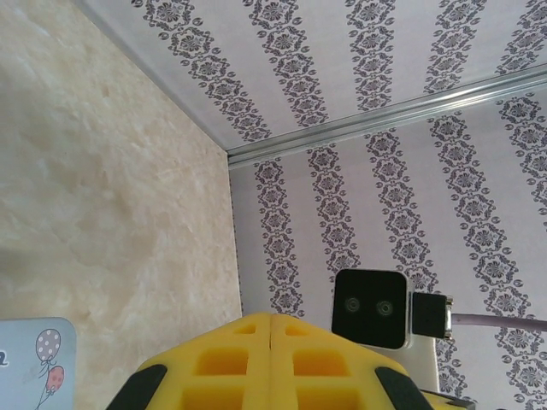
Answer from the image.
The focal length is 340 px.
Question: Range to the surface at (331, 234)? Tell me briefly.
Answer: Maybe 72.6 centimeters.

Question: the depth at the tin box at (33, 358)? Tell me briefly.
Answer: About 17.9 centimeters from the camera.

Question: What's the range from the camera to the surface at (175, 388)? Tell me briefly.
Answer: Somewhere near 5.7 centimeters.

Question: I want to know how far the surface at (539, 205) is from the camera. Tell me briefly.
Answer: It's 61.7 centimeters away.

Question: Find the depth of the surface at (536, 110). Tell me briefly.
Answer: I'd say 66.2 centimeters.

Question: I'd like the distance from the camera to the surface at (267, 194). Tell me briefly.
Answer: That's 79.7 centimeters.

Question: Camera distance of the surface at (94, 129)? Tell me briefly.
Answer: The camera is 37.0 centimeters from the surface at (94, 129).

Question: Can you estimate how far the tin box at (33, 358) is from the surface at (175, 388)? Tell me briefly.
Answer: ~17.2 centimeters

